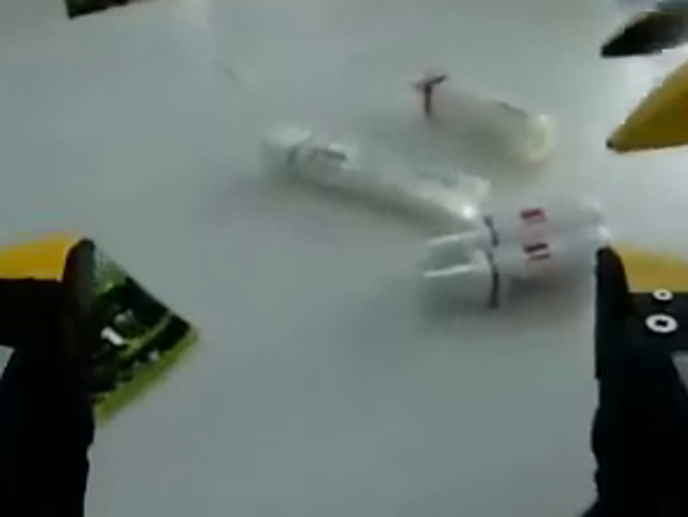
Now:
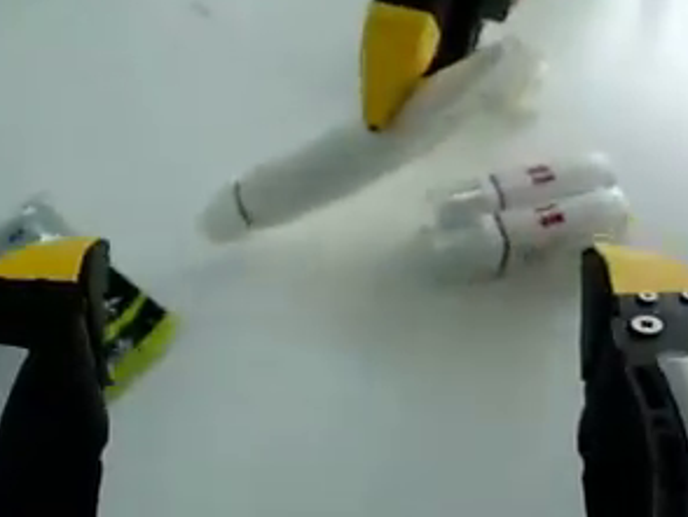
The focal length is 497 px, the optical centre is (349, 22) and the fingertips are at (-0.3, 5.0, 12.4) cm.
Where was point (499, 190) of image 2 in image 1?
[492, 230]
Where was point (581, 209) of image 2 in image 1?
[567, 246]
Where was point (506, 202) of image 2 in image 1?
[498, 240]
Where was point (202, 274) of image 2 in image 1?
[222, 300]
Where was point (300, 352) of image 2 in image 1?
[307, 366]
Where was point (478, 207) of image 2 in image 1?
[472, 244]
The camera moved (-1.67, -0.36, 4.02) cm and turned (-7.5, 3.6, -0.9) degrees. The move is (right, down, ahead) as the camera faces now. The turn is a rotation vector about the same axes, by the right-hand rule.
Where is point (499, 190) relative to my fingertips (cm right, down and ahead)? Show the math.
Same point in image 1: (492, 230)
Lens distortion: significant, but it mostly cancels in the depth
Without the rotation = (492, 230) rotated by (7.5, -3.6, 0.9) degrees = (451, 156)
Shift in x = 451 - 499 = -48 px
Pixels from centre = 451 - 349 = 102 px
Depth = (focal length * move right - pixels from centre * move ahead) / shift = (497 * (-1.67) - 102 * 4.02) / (-48) = (-829.99 - 410.04) / (-48) = -1240.03 / (-48) = 25.8 cm
Right of the camera ~ 8.4 cm
Down from the camera ~ 9.4 cm
From the fingertips = (right, down, depth) - fingertips = (8.4, 9.4, 25.8) - (-0.3, 5.0, 12.4) = (8.7, 4.4, 13.4) cm
If I closed now, would that point be between the fingertips? no
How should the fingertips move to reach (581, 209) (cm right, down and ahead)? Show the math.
Same point in image 1: (567, 246)
Lens distortion: significant, but it mostly cancels in the depth
Without the rotation = (567, 246) rotated by (7.5, -3.6, 0.9) degrees = (519, 170)
Shift in x = 519 - 581 = -62 px
Pixels from centre = 519 - 349 = 170 px
Depth = (focal length * move right - pixels from centre * move ahead) / shift = (497 * (-1.67) - 170 * 4.02) / (-62) = (-829.99 - 683.4) / (-62) = -1513.39 / (-62) = 24.4 cm
Right of the camera ~ 13.1 cm
Down from the camera ~ 10.5 cm
From the fingertips = (right, down, depth) - fingertips = (13.1, 10.5, 24.4) - (-0.3, 5.0, 12.4) = (13.4, 5.5, 12.0) cm
If I closed now, would that point be between the fingertips? no
